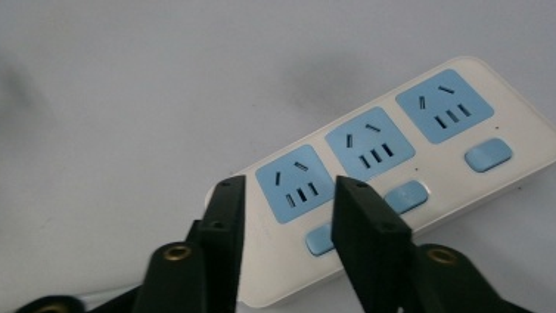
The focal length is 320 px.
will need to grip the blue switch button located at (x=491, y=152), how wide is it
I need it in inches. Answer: 0.4 inches
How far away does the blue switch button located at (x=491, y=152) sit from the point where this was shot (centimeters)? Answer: 14.6 centimeters
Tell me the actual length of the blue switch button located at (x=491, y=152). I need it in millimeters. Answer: 18 millimeters
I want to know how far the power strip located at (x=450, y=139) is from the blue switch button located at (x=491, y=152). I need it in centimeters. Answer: 1.8 centimeters
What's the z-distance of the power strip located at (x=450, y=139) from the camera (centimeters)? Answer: 15.4 centimeters
